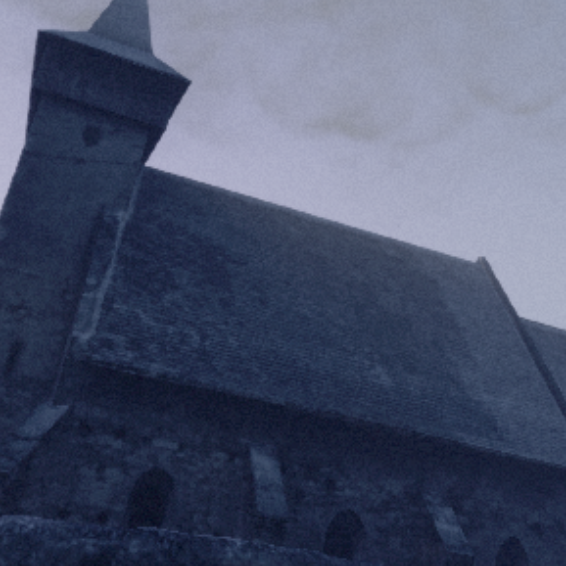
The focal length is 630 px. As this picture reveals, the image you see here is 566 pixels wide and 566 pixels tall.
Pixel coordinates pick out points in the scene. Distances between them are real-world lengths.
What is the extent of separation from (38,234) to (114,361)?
4.81 meters

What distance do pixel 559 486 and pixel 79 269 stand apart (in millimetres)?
13081

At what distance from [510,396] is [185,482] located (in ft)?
30.6

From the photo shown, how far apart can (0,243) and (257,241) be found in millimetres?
6998

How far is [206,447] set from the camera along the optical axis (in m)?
13.8

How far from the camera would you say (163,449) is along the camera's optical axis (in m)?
13.5

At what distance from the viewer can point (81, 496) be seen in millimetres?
12729

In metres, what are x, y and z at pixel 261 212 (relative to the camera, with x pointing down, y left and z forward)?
(-2.27, 0.72, 19.45)

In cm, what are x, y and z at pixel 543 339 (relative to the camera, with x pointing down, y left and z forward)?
(169, -856, 2221)

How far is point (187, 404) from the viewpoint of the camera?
13805 millimetres

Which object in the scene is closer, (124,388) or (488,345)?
(124,388)

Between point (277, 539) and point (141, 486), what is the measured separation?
114 inches

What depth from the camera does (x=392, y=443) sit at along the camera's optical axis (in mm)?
15549

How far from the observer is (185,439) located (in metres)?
13.7

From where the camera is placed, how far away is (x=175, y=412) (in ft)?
44.9

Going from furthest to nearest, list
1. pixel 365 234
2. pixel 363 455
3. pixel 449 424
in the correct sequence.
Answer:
pixel 365 234
pixel 449 424
pixel 363 455

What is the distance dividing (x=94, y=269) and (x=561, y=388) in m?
14.2

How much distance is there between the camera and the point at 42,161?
15750 millimetres

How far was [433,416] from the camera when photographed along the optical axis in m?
16.2

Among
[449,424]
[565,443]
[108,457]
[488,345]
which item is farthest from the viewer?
[488,345]

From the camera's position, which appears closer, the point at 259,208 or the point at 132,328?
the point at 132,328

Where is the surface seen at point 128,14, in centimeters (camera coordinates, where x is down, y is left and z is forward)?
(-855, 496, 1857)

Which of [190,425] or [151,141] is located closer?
[190,425]
